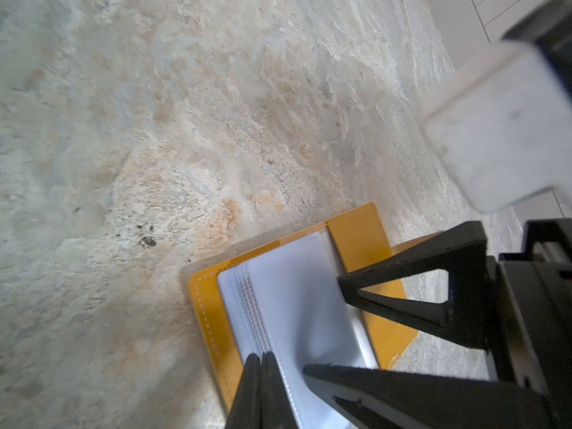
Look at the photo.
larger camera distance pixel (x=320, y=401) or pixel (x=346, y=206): pixel (x=346, y=206)
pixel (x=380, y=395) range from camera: 83 millimeters
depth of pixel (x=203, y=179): 128 millimeters
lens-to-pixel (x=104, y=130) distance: 104 millimeters
